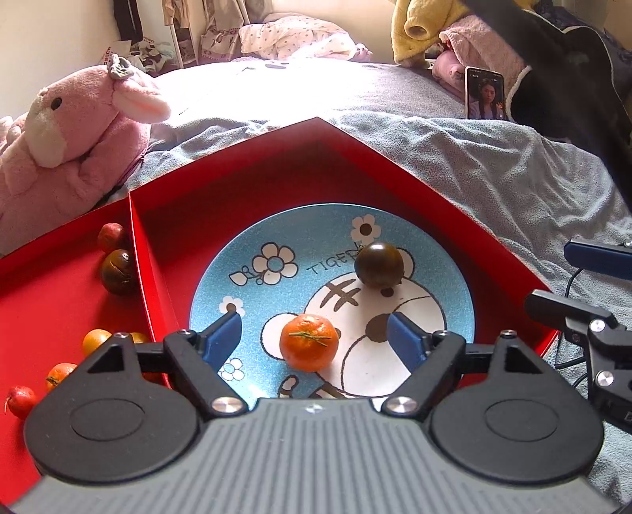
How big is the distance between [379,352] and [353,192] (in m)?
0.162

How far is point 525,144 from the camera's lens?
313mm

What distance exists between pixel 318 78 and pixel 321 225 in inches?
28.00

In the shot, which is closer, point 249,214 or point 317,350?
point 317,350

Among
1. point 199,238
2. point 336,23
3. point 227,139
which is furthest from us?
point 336,23

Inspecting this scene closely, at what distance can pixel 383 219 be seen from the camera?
0.254m

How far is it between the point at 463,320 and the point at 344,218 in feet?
0.445

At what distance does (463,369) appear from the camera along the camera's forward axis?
85mm

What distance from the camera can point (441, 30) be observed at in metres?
0.666

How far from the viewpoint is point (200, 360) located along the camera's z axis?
0.080 metres

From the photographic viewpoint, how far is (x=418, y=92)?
66.8cm

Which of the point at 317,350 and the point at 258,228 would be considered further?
the point at 258,228

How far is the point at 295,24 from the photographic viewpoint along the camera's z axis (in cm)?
148.3

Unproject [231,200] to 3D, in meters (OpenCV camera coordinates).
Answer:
(-0.089, -0.051, 0.299)

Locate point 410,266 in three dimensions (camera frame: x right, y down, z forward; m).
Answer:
(0.078, 0.015, 0.239)

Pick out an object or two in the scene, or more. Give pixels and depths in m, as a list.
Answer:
- orange mandarin [309, 342]: 0.180 m
- dark round fruit [378, 264]: 0.218 m
- pink plush toy [75, 135]: 0.283 m
- phone [485, 93]: 0.401 m
- grey-blue blanket [474, 158]: 0.308 m
- blue cartoon plate [276, 237]: 0.260 m

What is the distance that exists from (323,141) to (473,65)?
20.87 inches

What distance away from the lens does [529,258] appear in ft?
0.883
